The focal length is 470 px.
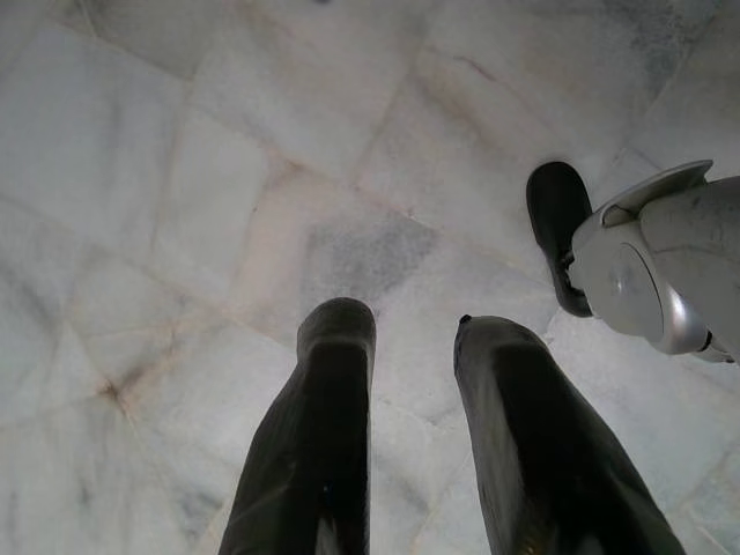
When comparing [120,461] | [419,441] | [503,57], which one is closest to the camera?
[503,57]

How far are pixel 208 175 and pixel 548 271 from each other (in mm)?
487

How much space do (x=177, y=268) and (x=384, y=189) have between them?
335 millimetres

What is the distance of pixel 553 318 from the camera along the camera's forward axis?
61.6 cm

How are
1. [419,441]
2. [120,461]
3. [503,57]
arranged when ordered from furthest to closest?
[120,461] > [419,441] > [503,57]

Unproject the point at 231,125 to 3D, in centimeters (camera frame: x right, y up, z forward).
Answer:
(-20.1, 21.1, 65.5)

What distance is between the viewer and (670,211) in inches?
9.54

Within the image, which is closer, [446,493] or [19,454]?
[446,493]

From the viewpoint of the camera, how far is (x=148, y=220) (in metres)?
0.703

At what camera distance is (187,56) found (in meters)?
0.654

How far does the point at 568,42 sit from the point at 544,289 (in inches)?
12.00

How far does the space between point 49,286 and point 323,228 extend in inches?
18.77

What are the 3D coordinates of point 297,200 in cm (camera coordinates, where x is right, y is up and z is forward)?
(-10.8, 10.5, 65.3)

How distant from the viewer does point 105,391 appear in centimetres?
76.5

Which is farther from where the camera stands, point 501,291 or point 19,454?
point 19,454

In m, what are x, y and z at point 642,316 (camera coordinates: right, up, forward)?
(0.156, -0.023, 0.274)

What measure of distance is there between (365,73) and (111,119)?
1.272ft

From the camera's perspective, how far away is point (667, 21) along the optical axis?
0.547 meters

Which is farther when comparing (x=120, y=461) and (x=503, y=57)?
(x=120, y=461)

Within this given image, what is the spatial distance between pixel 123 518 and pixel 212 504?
0.179m

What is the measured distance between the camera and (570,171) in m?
0.580

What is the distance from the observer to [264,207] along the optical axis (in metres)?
0.663

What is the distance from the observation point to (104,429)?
2.551 ft
